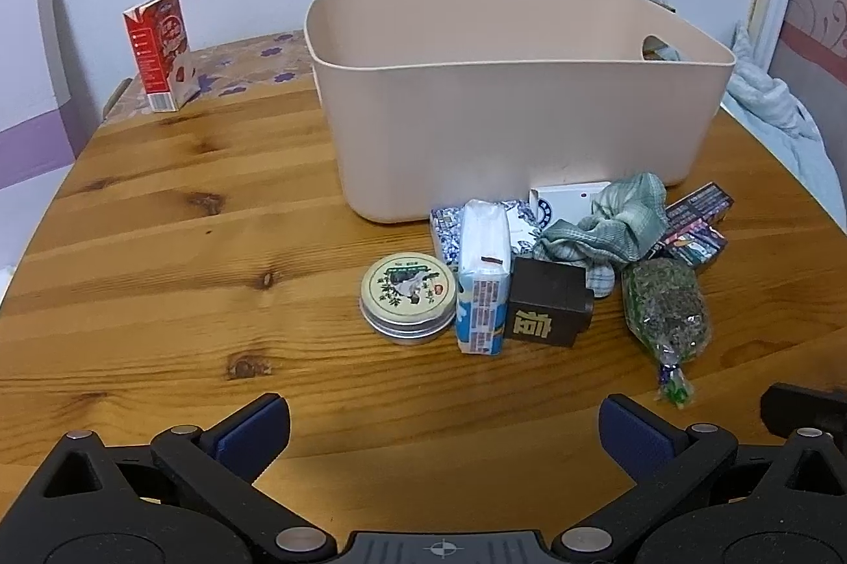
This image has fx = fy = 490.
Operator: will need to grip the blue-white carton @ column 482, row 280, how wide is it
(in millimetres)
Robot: It's about 22 millimetres across.
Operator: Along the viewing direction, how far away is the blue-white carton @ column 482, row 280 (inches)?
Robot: The camera is 8.1 inches from the blue-white carton @ column 482, row 280.
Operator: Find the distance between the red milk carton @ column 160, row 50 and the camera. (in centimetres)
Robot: I'd estimate 39.3 centimetres.
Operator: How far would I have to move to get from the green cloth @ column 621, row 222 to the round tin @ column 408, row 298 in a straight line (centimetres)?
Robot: The distance is about 11.7 centimetres.
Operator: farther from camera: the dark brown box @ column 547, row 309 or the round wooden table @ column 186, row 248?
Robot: It's the round wooden table.
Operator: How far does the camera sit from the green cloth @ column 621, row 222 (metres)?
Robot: Depth: 0.238 metres.
